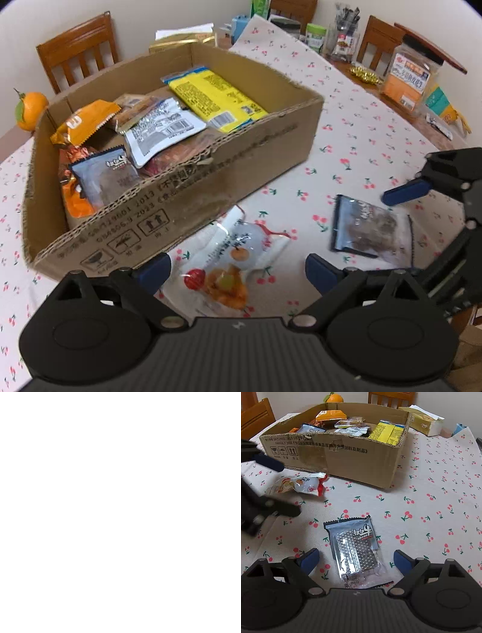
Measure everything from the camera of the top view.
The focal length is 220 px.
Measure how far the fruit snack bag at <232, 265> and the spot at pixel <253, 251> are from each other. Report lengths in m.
0.021
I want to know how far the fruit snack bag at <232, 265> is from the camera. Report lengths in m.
0.165
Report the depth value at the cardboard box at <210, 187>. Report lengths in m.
0.148
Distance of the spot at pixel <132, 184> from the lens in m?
0.158
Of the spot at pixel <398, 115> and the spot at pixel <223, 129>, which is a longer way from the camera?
spot at pixel <398, 115>
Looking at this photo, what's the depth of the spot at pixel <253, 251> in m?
0.173
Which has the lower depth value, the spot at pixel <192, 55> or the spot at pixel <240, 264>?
spot at pixel <240, 264>
